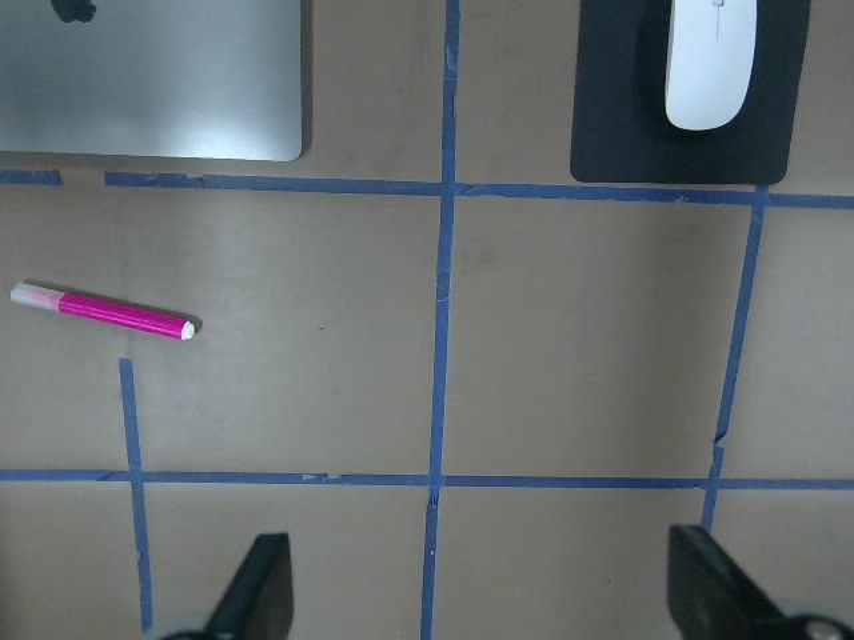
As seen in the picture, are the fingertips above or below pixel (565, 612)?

above

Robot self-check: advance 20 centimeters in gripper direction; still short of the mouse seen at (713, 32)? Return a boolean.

true

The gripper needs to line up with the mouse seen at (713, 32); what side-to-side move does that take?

right 18.0 centimeters

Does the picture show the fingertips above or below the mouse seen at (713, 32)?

below

